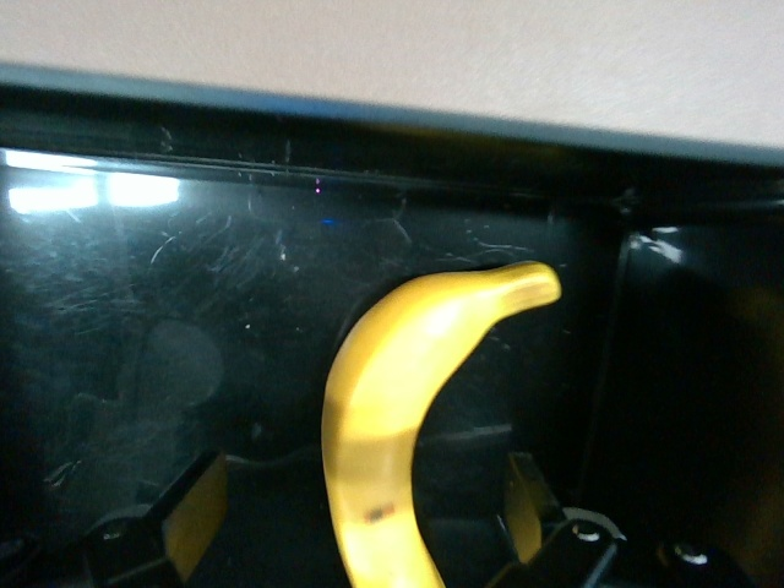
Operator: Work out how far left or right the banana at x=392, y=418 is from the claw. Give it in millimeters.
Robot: Roughly 9 mm to the right.
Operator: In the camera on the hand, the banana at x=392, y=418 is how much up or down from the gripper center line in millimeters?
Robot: Jog 22 mm up.
